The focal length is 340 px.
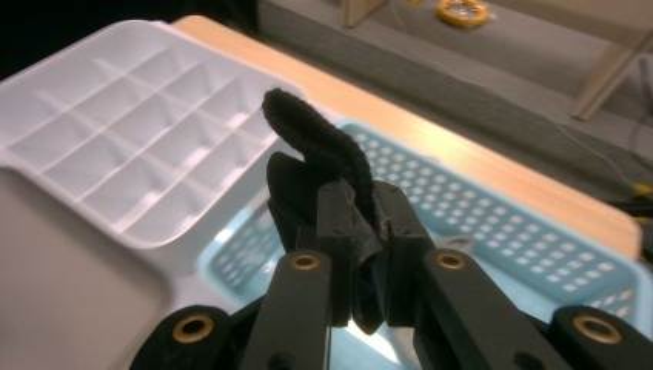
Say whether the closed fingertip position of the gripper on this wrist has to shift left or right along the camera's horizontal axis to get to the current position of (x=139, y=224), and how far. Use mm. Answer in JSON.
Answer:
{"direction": "left", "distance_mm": 180}

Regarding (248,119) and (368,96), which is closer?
(248,119)

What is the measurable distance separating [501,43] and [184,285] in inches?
78.29

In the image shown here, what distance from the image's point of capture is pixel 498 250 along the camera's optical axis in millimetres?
334

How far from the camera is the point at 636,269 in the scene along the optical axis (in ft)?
0.85

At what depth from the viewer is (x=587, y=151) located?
1366 millimetres

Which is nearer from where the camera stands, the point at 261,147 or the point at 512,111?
the point at 261,147

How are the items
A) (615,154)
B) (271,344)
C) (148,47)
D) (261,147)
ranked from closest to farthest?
(271,344), (261,147), (148,47), (615,154)

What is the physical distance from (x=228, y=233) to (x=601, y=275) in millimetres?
315

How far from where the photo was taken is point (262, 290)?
325 mm

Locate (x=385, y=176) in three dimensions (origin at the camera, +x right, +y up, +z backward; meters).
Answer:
(0.067, 0.011, -0.368)

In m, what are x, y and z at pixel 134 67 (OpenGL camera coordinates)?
(-0.249, 0.156, -0.434)

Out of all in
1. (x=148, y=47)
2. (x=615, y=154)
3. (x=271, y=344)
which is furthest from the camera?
(x=615, y=154)

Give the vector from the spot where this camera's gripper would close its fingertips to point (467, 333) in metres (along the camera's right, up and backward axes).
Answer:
(0.013, -0.015, 0.061)

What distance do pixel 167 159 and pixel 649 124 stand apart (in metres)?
1.96

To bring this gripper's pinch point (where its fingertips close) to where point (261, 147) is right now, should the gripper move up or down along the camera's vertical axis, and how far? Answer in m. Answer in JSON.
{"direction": "up", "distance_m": 0.051}

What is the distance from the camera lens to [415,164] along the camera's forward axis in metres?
0.33

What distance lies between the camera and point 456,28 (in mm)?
1826

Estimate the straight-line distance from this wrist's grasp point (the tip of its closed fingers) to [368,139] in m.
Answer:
0.24

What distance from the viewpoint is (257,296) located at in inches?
12.68

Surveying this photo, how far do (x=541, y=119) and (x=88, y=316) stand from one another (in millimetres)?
1696

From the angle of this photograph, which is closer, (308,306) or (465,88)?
(308,306)

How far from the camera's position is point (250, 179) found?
32.6cm

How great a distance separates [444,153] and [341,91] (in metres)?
0.18

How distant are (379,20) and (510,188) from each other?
1.68 m

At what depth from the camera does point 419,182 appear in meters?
0.34

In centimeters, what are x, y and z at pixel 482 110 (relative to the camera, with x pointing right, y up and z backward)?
(70.1, 33.8, -147.8)
